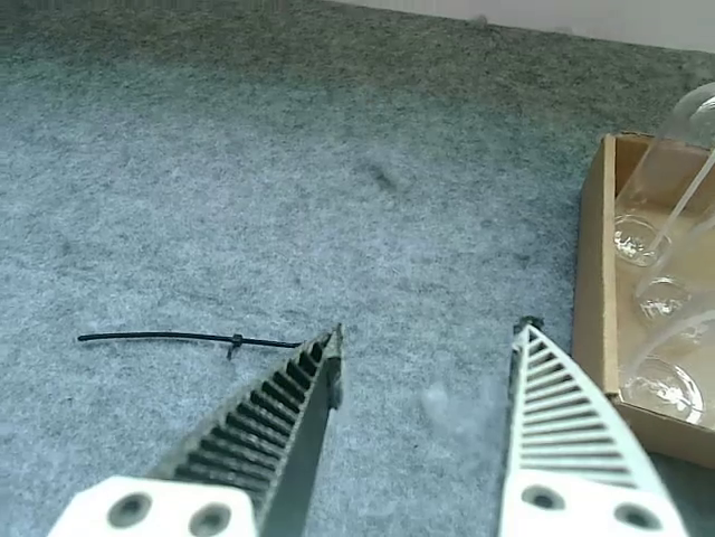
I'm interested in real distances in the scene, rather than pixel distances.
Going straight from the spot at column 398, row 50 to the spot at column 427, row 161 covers 12 cm.
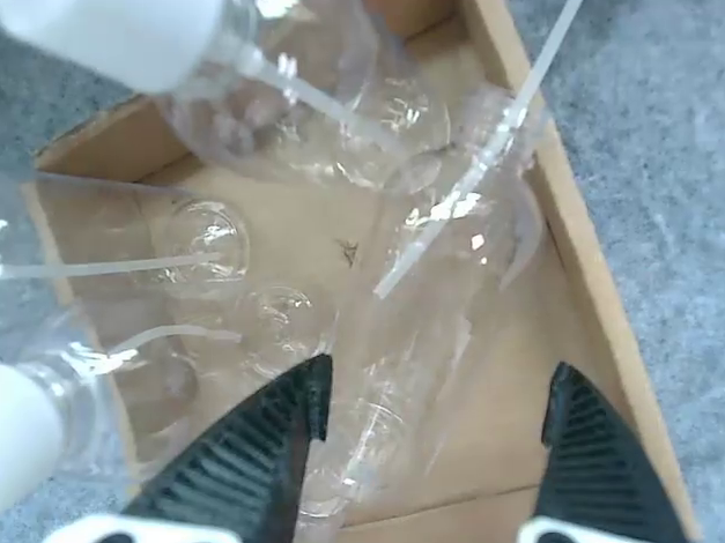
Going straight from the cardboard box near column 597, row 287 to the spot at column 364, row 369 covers 9 cm.
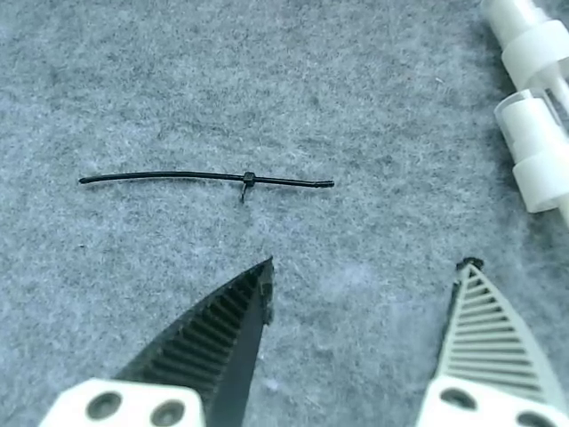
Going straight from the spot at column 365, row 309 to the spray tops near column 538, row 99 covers 10 cm.
